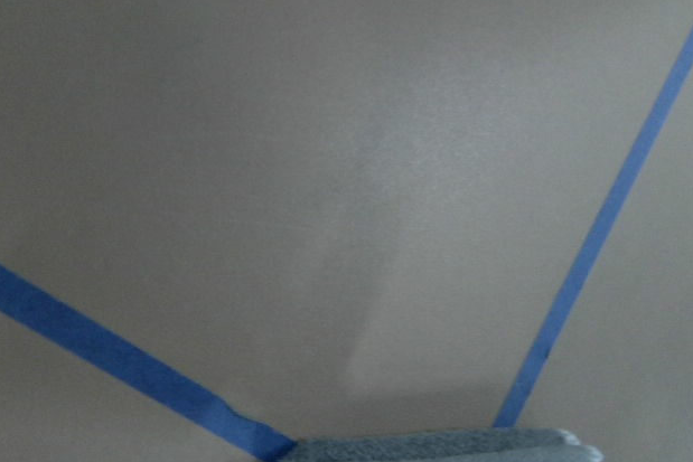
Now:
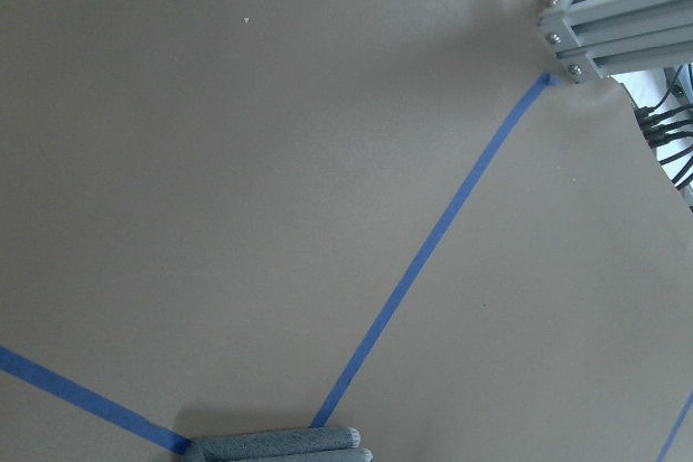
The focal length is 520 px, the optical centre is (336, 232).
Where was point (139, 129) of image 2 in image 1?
out of view
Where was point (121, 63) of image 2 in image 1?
out of view
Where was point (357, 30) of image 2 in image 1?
out of view
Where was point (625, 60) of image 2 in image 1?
out of view
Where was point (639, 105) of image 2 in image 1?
out of view
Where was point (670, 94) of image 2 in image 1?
out of view
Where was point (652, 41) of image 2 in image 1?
out of view
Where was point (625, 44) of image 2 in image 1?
out of view
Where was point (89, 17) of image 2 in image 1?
out of view
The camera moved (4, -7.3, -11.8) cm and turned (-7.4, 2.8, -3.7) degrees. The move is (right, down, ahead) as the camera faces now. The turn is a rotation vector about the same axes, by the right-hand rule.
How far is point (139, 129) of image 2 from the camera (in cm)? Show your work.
Match in image 1: out of view, so can't triangulate
Depth ≈ 27.3 cm
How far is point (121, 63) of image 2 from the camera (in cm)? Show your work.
Match in image 1: out of view, so can't triangulate
Depth ≈ 26.5 cm
